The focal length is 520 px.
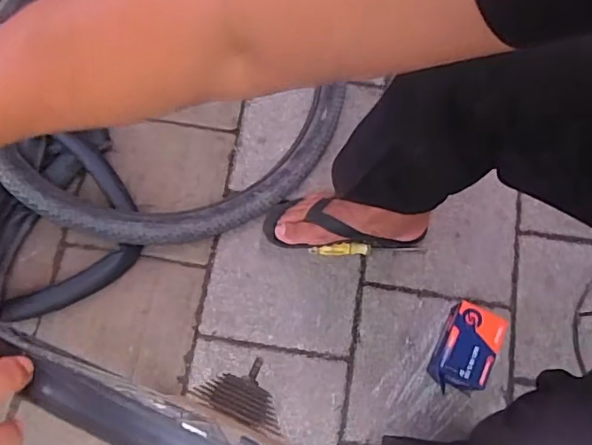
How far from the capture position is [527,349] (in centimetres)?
80.9

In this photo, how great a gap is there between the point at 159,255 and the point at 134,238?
0.056m

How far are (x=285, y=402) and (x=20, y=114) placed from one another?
1.904 feet

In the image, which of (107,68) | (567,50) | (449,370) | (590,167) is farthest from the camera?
(449,370)

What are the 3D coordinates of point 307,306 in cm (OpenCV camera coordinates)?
(1.8, 13.6, 83.0)

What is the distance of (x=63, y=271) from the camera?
86.4 cm

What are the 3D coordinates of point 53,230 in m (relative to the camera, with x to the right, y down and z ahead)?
(-0.398, 0.014, 0.858)

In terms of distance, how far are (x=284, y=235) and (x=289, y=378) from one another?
223 mm

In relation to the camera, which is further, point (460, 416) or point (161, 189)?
point (161, 189)

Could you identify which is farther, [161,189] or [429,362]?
[161,189]

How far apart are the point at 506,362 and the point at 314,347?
0.991ft

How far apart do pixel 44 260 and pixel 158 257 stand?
196 mm

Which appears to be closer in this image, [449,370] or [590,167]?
[590,167]

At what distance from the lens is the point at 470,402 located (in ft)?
2.559

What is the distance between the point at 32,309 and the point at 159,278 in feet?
0.653

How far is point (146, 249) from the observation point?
0.849m

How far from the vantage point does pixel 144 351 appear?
2.683ft

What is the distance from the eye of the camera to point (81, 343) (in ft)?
2.712

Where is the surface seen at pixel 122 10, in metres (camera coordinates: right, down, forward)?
(-0.089, -0.107, 0.277)

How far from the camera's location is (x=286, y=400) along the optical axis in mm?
778

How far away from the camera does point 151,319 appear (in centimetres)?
83.9

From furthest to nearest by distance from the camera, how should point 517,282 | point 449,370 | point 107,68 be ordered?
point 517,282 > point 449,370 > point 107,68

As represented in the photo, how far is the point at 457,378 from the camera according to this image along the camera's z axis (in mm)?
750
